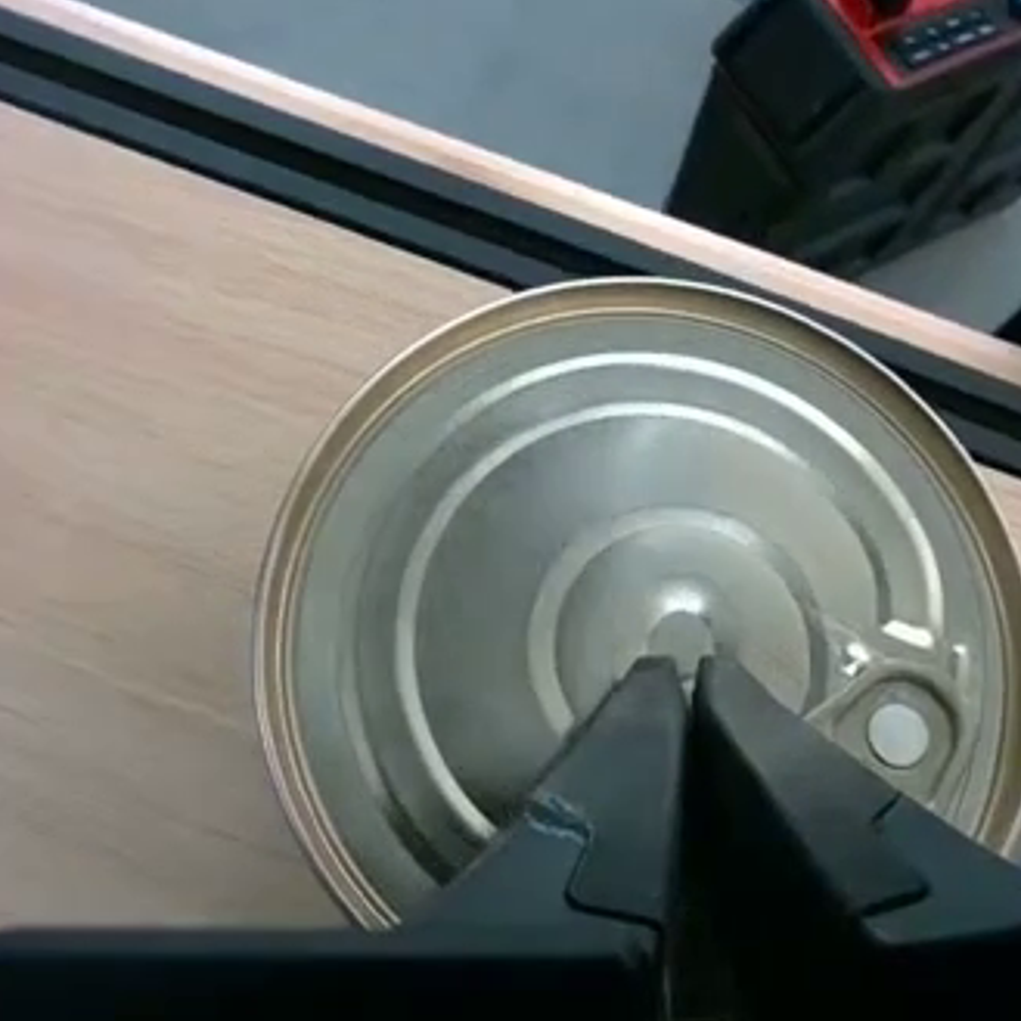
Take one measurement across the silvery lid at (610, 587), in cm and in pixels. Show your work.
Actual size ≈ 8.8 cm
Opposite edges: (255, 631), (1007, 538)
Apparent size = √((1007 − 255)² + (631 − 538)²) = 758 px
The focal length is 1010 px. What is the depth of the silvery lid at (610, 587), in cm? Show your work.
Depth = focal length × actual size / apparent size = 1010 × 8.8 / 758 = 11.7 cm
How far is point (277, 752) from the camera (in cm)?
10.7
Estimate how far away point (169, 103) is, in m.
0.167
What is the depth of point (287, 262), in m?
0.151
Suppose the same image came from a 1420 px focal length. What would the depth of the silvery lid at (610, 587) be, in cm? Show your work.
Depth = focal length × actual size / apparent size = 1420 × 8.8 / 758 = 16.5 cm
